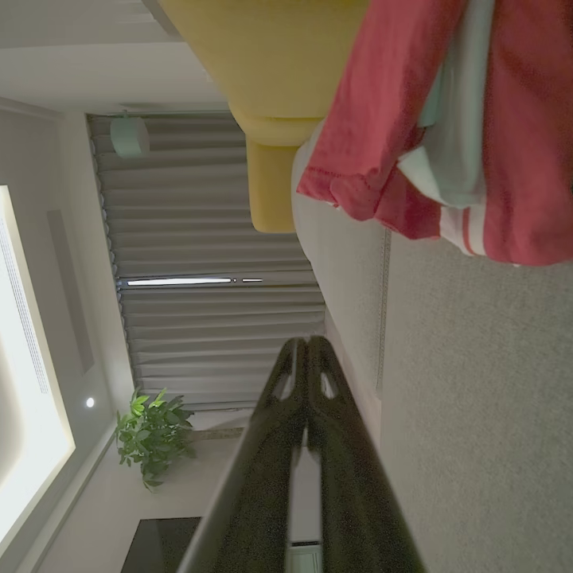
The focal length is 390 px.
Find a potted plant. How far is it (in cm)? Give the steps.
Position in the image: (155, 426)
Endpoints: (151, 402), (161, 483)
Span in the image = √((161 - 151)² + (483 - 402)²) = 82 px
Real span ≈ 71.0 cm
Distance = focal length · real span / span in the image = 390 · 71.0 / 82 = 337.7 cm
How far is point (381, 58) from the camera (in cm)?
18.5
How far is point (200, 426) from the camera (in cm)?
407.0
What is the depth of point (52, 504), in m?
3.061
